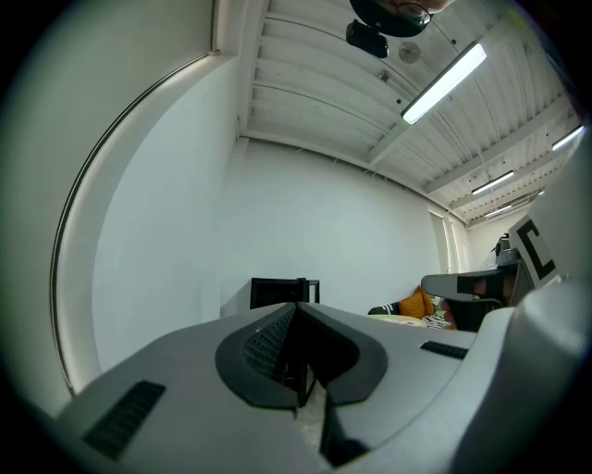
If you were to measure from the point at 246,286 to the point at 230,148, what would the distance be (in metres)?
1.525

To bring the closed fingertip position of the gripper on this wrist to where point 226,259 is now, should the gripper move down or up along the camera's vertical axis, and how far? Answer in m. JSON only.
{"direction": "down", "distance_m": 0.178}

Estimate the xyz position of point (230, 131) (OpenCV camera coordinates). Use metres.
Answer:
(-0.697, -1.120, 1.222)

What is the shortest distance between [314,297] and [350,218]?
1.133 m

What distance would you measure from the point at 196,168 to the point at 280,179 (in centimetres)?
107.0

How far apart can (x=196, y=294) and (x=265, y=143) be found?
1.989 meters

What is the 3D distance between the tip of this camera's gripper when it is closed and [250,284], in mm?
1304

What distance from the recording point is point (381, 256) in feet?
5.881

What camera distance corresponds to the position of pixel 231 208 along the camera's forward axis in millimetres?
1333

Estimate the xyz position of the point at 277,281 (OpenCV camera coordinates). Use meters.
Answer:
(-0.126, 0.333, 0.973)

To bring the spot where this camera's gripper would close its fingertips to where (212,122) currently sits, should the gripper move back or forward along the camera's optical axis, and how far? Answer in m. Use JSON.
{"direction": "forward", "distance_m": 0.630}

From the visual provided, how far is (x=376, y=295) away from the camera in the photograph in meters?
1.609

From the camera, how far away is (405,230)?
210.2 centimetres

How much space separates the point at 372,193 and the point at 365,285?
1.439 meters

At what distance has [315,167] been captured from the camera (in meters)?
1.865

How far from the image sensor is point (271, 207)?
4.996ft

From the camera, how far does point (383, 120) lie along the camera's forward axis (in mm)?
1362

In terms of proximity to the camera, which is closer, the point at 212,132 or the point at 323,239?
the point at 212,132

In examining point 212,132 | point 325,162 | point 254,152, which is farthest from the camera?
point 325,162

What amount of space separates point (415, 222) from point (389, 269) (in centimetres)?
135.8

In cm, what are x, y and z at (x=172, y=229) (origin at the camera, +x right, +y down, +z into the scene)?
(-60.7, -3.3, 55.9)

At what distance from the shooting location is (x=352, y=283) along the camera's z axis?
5.129 feet

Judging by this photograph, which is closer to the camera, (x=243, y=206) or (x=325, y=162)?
(x=243, y=206)

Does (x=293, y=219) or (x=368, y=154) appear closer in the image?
(x=293, y=219)

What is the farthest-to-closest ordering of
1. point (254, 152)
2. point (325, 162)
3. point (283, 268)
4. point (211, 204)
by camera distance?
point (325, 162) > point (254, 152) > point (283, 268) > point (211, 204)

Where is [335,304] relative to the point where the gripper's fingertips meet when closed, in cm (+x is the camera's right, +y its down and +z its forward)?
(43.7, 71.3, 133.1)

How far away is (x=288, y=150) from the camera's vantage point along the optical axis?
1816 millimetres
